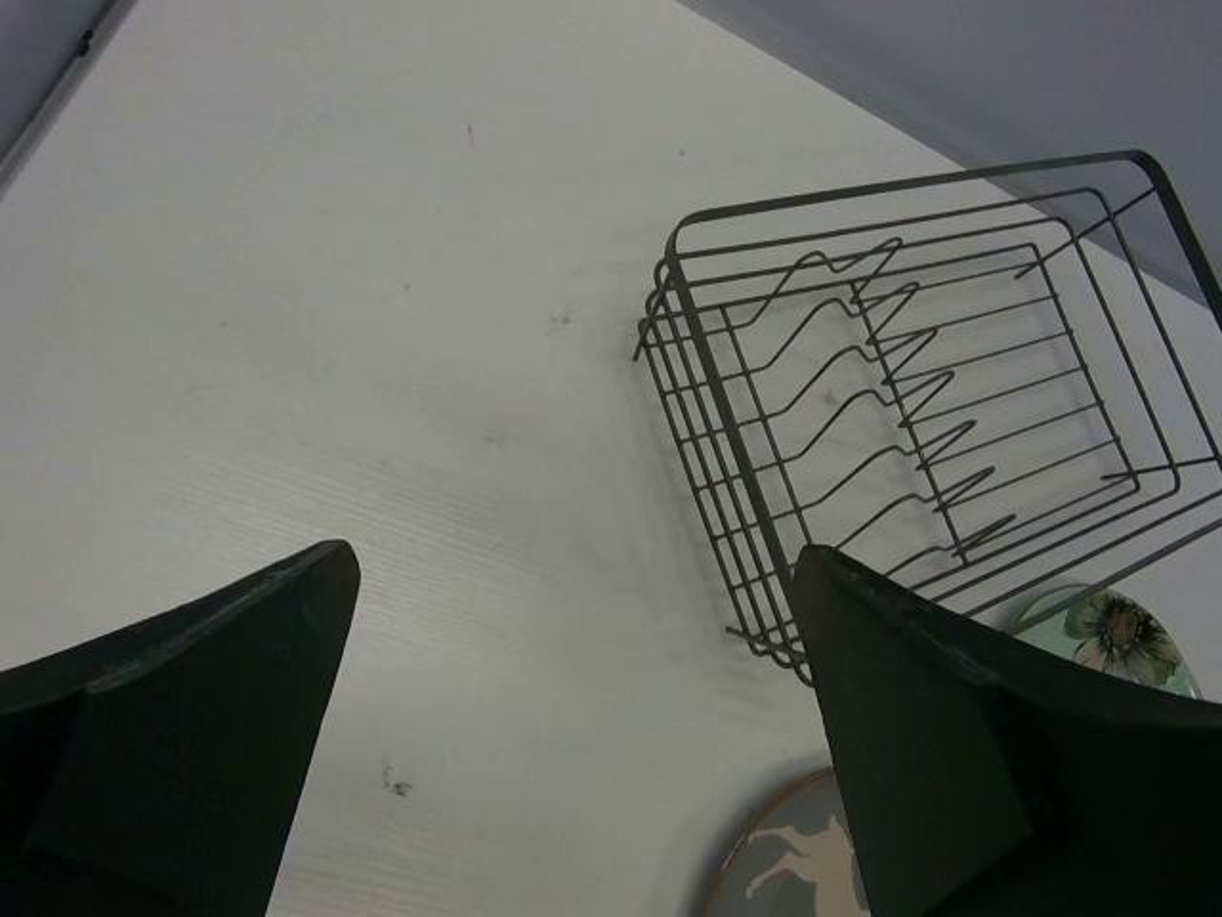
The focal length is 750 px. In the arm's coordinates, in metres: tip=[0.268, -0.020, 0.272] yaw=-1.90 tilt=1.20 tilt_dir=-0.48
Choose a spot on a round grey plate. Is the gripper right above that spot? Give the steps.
Round grey plate: pixel (791, 868)
Going straight down, the gripper lands at: (417, 637)
Error right in the image ≈ 0.214 m
Error up in the image ≈ -0.122 m
Image right, in the arm's axes = (cos(yaw), sin(yaw)) = (cos(-1.90), sin(-1.90)) = (-0.323, -0.946)
Image up, in the arm's axes = (-sin(yaw), cos(yaw)) = (0.946, -0.323)
Move = error right * image right + error up * image up = 0.214 * (-0.323, -0.946) + (-0.122) * (0.946, -0.323) = (-0.185, -0.163) m
Goal = tip + move = (0.268, -0.020) + (-0.185, -0.163) = (0.083, -0.183) m
Distance to move = sqrt((-0.185)^2 + (-0.163)^2) = 0.247 m
Lined up (within 0.02 m)? 0.247 >= 0.02, so no
